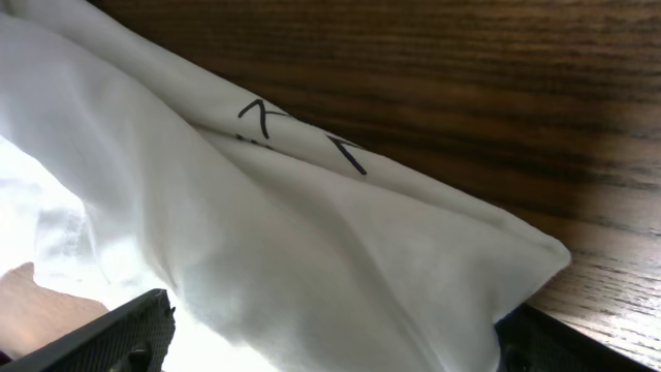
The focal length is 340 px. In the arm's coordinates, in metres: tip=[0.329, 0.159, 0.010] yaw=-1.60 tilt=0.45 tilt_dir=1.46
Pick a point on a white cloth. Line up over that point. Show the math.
White cloth: pixel (336, 267)
Going straight down, the gripper lands at: (326, 307)
Error right in the picture ≈ 0.002 m
Error up in the picture ≈ 0.013 m
Picture right, in the arm's axes = (cos(yaw), sin(yaw)) = (cos(-1.60), sin(-1.60)) = (-0.029, -1.000)
Picture up, in the arm's axes = (-sin(yaw), cos(yaw)) = (1.000, -0.029)
Move = error right × picture right + error up × picture up = 0.002 × (-0.029, -1.000) + 0.013 × (1.000, -0.029) = (0.013, -0.002) m
Target = tip + move = (0.329, 0.159) + (0.013, -0.002) = (0.342, 0.157) m
Length of the move = √(0.013² + (-0.002)²) = 0.013 m
Lined up before moving (within 0.02 m)? 0.013 < 0.02, so yes
